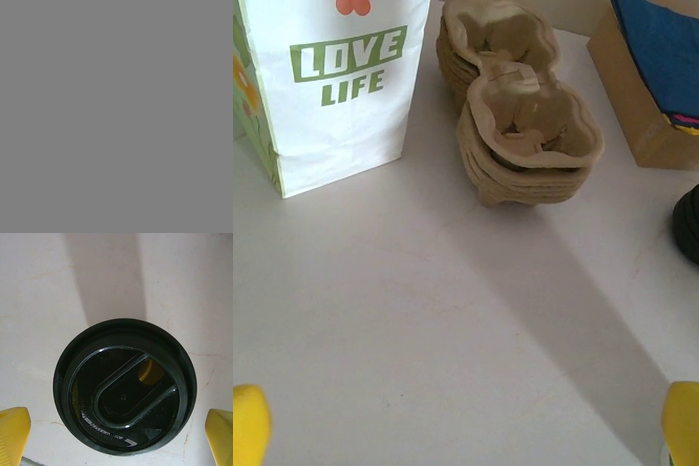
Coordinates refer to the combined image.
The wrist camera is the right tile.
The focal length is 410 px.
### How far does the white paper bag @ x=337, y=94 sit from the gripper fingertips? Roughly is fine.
0.23 meters

